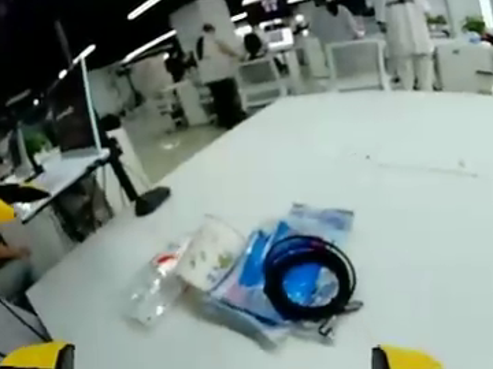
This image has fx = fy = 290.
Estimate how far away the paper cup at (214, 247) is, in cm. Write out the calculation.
Physical span ~ 8.3 cm
Edges: (189, 283), (229, 227)
Apparent span = sqrt((229 - 189)**2 + (283 - 227)**2) = 69 px
Depth = focal length * physical span / apparent span = 290 * 8.3 / 69 = 34.9 cm
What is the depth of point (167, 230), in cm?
54.6
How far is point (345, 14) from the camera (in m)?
2.234
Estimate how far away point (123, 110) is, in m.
4.882
